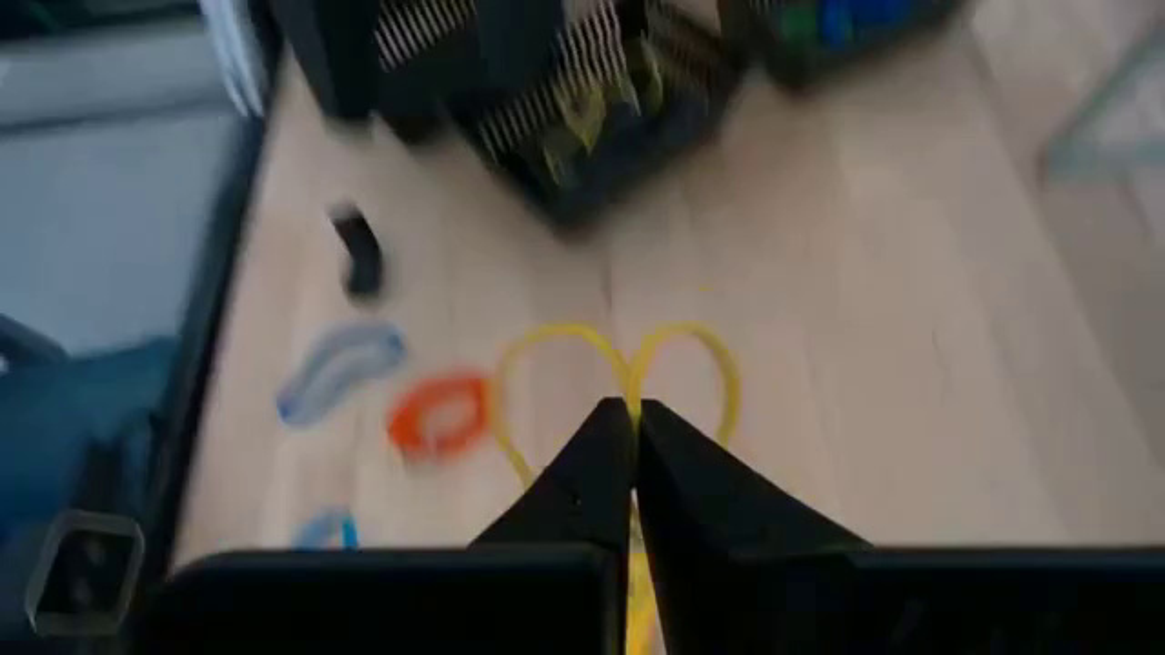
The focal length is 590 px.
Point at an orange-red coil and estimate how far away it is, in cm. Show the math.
Location: (437, 410)
Edges: (390, 415), (486, 415)
Apparent size = 486 − 390 = 96 px
Physical size ≈ 5.1 cm
Distance from the camera = focal length × physical size ÷ apparent size = 590 × 5.1 ÷ 96 = 31.3 cm
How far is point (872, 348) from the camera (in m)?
0.302
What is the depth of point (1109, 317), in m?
0.294
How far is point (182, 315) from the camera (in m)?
0.360
